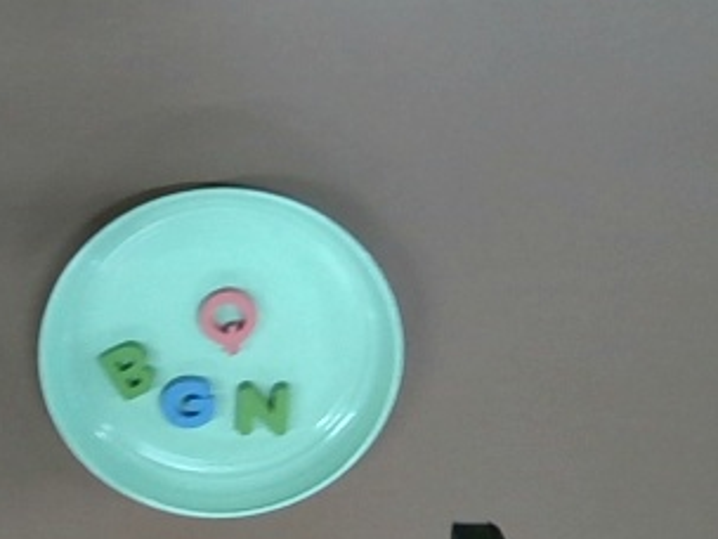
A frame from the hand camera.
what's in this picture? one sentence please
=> a pale green plate with four colourful letters on it sits on a plain greyish-brown surface.
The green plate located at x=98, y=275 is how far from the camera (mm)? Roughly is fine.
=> The camera is 490mm from the green plate located at x=98, y=275.
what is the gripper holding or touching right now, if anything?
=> nothing that i can see
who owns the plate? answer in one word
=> unknown
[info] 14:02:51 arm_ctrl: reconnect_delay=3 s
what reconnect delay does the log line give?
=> 3 s
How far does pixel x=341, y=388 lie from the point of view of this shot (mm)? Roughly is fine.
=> 537mm, roughly.
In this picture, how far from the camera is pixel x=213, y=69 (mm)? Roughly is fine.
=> Pixel x=213, y=69 sits about 470mm away.
